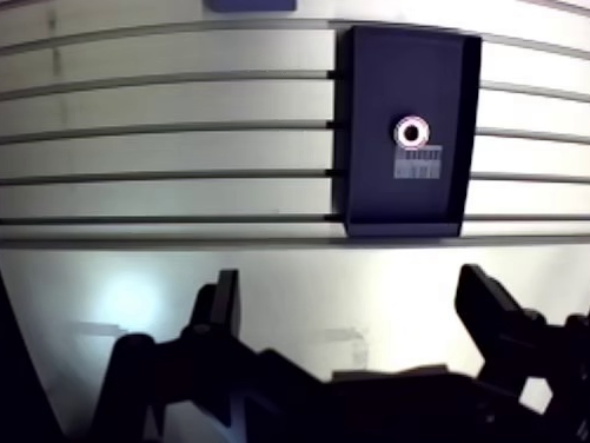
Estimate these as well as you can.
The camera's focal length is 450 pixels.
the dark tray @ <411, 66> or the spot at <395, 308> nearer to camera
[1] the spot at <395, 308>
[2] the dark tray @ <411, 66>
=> 2
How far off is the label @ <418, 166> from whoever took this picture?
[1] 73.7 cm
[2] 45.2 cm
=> 2
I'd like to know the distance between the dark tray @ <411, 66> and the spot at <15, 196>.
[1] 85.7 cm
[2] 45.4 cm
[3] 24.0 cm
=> 2
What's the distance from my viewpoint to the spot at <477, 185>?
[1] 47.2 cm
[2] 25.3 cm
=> 1
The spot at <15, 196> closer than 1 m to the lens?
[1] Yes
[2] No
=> 1
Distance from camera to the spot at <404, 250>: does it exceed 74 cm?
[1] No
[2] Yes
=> 1
